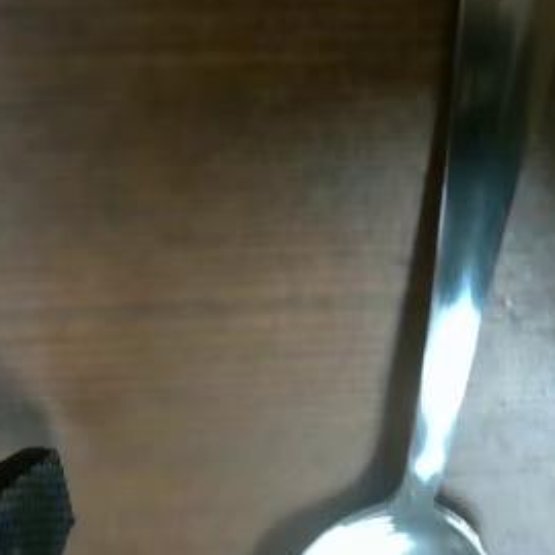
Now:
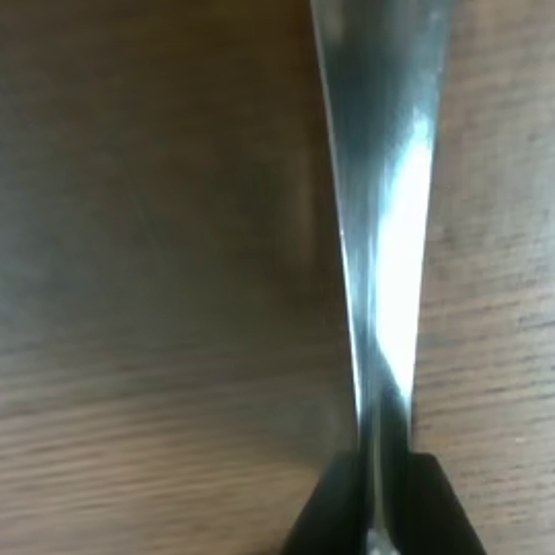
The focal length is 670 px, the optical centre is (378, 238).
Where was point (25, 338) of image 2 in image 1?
[241, 227]
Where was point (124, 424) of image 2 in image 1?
[295, 338]
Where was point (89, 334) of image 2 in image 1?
[310, 233]
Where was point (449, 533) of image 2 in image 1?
on the gripper
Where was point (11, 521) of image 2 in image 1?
[117, 434]
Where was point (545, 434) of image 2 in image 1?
out of view
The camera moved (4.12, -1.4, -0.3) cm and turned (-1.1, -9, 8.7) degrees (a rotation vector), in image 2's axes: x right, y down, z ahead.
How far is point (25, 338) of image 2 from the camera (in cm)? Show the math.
Match in image 1: (241, 227)
Lens distortion: small
Corrected for the turn = (241, 227) rotated by (1.1, 9, -8.7) degrees = (347, 227)
Shift in x = 347 - 25 = 322 px
Pixels from centre = 347 - 378 = -31 px
Depth = (focal length * move right - pixels from centre * move ahead) / shift = (670 * 4.12 - (-31) * (-0.3)) / 322 = (2760.4 - 9.3) / 322 = 2751.1 / 322 = 8.5 cm
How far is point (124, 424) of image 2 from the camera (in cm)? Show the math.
Match in image 1: (295, 338)
Lens distortion: small
Corrected for the turn = (295, 338) rotated by (1.1, 9, -8.7) degrees = (415, 328)
Shift in x = 415 - 124 = 291 px
Pixels from centre = 415 - 378 = 37 px
Depth = (focal length * move right - pixels from centre * move ahead) / shift = (670 * 4.12 - 37 * (-0.3)) / 291 = (2760.4 - (-11.1)) / 291 = 2771.5 / 291 = 9.5 cm
